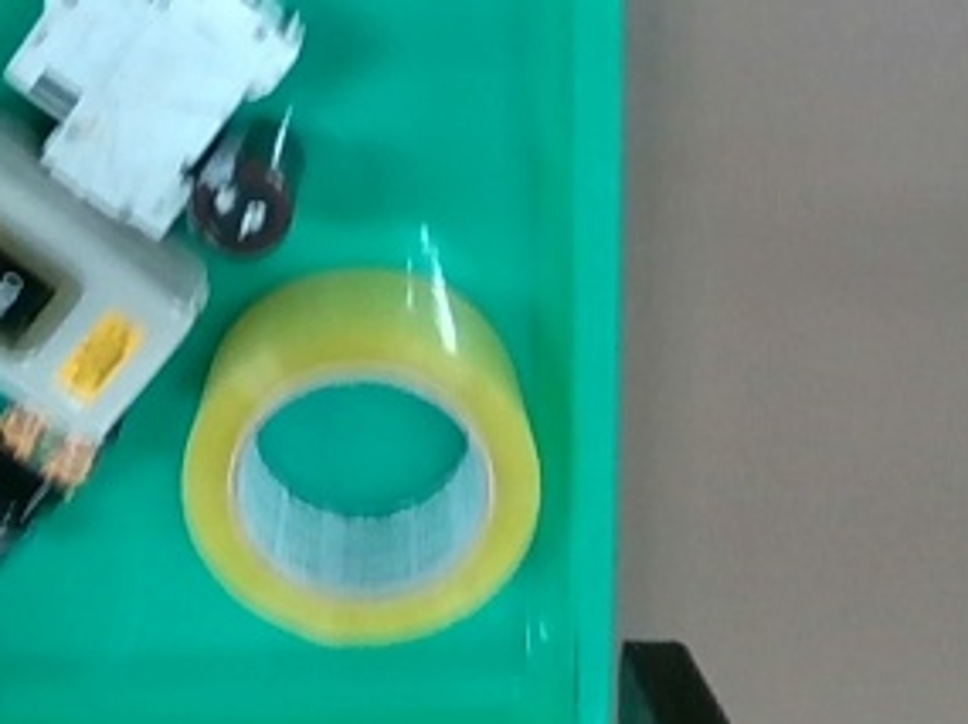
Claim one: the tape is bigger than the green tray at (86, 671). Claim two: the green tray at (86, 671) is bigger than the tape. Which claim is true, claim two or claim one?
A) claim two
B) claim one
A) claim two
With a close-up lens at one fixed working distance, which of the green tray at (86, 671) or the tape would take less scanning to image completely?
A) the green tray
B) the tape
B) the tape
